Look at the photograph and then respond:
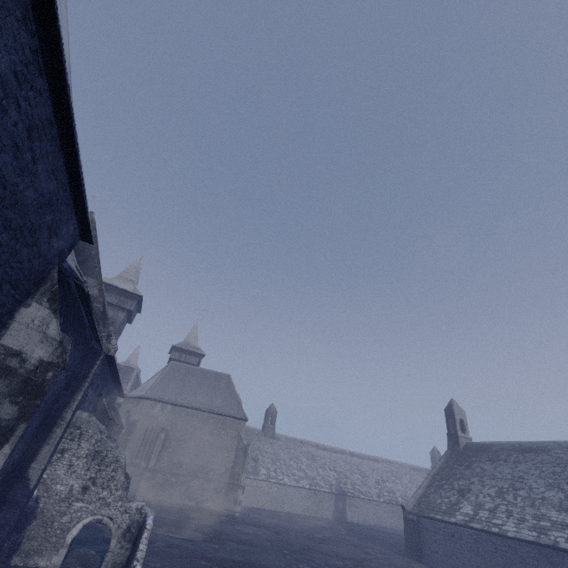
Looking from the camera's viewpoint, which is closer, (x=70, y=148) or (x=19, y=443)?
(x=70, y=148)

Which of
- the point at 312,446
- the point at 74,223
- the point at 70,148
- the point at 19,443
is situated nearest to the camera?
the point at 70,148

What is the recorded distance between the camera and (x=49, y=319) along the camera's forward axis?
18.2ft

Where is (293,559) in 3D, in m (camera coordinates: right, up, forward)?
(0.52, -15.26, 15.73)

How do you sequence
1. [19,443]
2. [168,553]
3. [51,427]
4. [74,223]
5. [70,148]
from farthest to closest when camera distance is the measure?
[168,553]
[51,427]
[19,443]
[74,223]
[70,148]

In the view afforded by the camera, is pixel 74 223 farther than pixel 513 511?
No

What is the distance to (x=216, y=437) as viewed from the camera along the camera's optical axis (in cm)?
2666

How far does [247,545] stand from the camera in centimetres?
1683

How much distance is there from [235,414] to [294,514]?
1802 cm

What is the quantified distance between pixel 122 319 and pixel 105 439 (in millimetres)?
16248

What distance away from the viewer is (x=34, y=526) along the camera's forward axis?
32.0 ft

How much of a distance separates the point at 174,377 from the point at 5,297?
92.1 ft

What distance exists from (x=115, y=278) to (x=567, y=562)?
36.4 metres

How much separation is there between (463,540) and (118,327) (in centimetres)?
3070

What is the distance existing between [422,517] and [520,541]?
23.9ft

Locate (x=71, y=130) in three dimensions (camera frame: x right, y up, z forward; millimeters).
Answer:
(-3271, 2356, 4371)

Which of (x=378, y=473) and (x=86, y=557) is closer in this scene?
(x=86, y=557)

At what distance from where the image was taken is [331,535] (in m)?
25.3

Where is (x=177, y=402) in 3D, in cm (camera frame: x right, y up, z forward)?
(-1023, -1134, 2717)

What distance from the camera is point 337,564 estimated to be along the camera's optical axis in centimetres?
1634

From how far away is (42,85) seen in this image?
3.69 meters

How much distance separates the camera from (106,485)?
10.8 metres

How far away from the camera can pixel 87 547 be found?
11883mm
